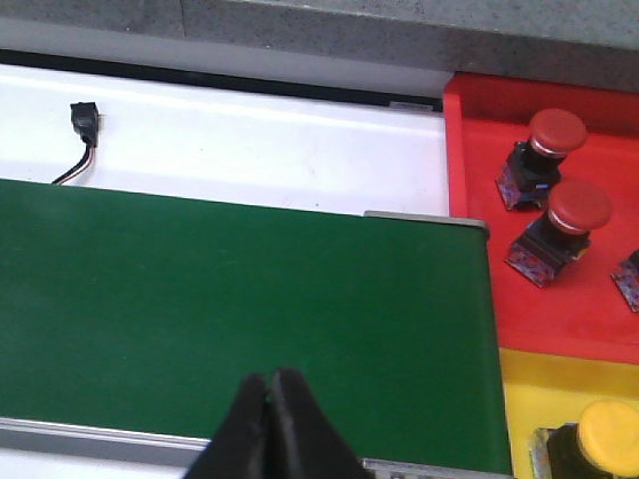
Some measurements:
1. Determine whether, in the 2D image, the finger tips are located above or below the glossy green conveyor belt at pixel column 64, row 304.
below
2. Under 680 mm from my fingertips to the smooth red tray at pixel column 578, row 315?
yes
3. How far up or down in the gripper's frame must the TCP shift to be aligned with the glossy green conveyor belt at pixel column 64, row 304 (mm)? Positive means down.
63
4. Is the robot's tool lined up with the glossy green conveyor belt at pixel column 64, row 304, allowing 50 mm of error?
no
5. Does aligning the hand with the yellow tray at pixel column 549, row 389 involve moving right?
yes
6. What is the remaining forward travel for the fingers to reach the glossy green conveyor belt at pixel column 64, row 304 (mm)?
191
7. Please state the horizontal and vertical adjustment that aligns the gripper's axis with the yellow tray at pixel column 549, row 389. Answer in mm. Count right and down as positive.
177, 135
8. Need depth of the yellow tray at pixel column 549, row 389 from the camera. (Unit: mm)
368
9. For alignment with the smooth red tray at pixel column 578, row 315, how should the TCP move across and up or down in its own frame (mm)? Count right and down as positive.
212, 104
